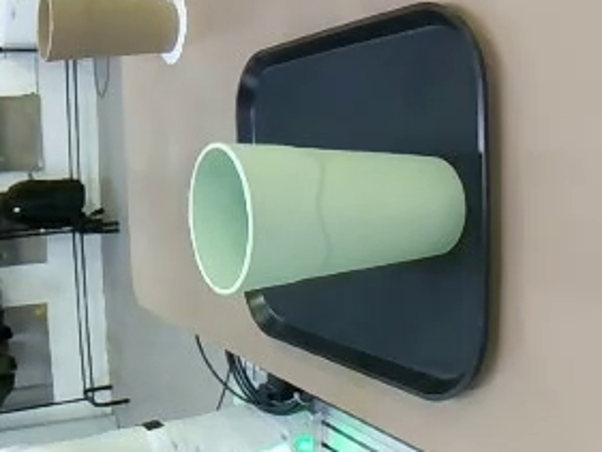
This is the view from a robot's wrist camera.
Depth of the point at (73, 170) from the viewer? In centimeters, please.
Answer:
408.4cm
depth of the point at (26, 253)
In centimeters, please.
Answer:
385.2cm
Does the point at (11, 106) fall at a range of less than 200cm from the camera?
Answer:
no
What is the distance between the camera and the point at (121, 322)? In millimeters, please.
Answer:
3976mm
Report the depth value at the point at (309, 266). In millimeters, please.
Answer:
439mm
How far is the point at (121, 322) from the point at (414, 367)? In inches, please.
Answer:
141.6in
